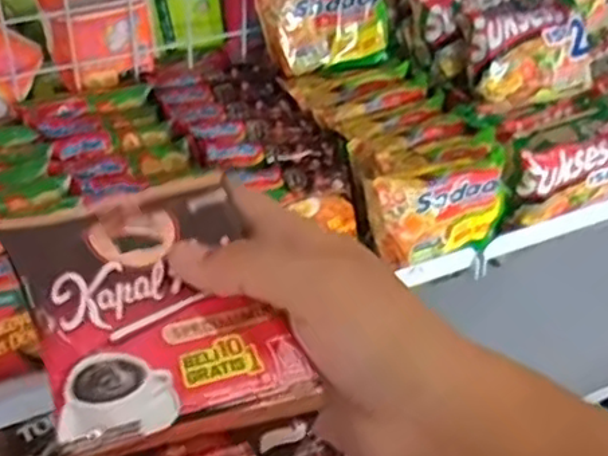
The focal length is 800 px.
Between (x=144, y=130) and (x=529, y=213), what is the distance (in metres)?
0.393

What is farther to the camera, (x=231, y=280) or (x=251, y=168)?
(x=251, y=168)

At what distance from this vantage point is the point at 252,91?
0.849m

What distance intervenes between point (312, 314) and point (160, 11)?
68.6 cm

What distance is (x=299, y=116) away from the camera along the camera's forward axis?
81.8 cm

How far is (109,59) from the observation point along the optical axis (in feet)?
2.707

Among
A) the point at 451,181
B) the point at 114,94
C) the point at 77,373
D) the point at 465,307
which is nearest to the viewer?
the point at 77,373

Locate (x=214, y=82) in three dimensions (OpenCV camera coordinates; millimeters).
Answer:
(-97, -157, 860)

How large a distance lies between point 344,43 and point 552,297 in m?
1.130

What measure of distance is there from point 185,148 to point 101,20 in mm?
167

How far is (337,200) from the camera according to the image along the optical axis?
75.4cm

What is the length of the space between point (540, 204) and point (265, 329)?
584 mm

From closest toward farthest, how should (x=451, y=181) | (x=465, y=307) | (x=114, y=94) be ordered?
(x=451, y=181), (x=114, y=94), (x=465, y=307)

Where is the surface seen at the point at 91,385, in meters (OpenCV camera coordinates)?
(-0.065, 0.049, 0.244)

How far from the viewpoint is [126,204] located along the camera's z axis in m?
0.304

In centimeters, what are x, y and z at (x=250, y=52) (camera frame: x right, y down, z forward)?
(-6.0, -19.7, 89.6)

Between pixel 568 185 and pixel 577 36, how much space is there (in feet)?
0.531

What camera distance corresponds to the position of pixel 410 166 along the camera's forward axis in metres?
0.742

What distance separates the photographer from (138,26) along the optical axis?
82.1cm

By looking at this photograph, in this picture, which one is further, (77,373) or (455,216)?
(455,216)

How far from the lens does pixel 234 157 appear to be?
2.502 ft

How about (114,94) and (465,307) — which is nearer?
(114,94)

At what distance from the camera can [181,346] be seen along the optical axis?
10.35 inches
